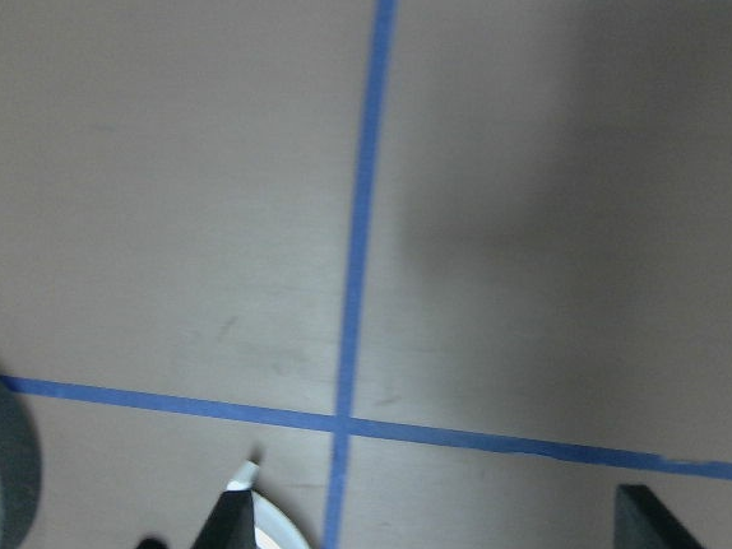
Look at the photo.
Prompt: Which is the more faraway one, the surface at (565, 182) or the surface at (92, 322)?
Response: surface at (92, 322)

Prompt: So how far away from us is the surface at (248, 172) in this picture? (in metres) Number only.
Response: 0.317

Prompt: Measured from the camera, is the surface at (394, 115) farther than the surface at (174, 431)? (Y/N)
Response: N.

